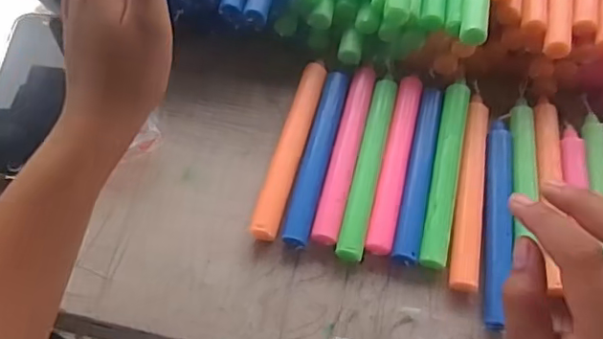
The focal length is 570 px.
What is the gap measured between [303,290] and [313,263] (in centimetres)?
2.1

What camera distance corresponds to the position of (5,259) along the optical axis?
0.985ft

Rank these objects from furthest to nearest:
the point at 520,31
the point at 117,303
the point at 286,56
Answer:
the point at 286,56 → the point at 520,31 → the point at 117,303

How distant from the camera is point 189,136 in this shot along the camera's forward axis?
1.493 feet

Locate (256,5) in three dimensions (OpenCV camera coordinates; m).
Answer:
(-0.036, -0.128, 0.445)

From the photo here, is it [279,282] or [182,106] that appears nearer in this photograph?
[279,282]

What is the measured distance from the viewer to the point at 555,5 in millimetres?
451

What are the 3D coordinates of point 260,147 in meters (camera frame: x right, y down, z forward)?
(-0.032, -0.017, 0.451)

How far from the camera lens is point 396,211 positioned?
1.373 feet

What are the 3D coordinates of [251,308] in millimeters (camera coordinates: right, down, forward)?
(-35, 97, 397)

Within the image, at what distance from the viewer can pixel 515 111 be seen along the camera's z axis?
1.520 ft

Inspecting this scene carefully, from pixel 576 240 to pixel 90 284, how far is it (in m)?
0.31

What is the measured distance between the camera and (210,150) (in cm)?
45.1

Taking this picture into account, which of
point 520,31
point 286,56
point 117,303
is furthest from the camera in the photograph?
point 286,56

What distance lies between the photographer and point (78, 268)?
1.316ft

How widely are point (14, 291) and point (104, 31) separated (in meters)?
0.15

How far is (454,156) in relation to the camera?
0.44 metres

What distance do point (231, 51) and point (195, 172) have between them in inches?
5.13

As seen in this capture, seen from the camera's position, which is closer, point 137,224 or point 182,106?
point 137,224

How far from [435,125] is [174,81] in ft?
0.73

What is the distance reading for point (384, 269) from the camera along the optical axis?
1.349ft

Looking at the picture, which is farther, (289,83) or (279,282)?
(289,83)

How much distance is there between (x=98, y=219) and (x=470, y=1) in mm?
322
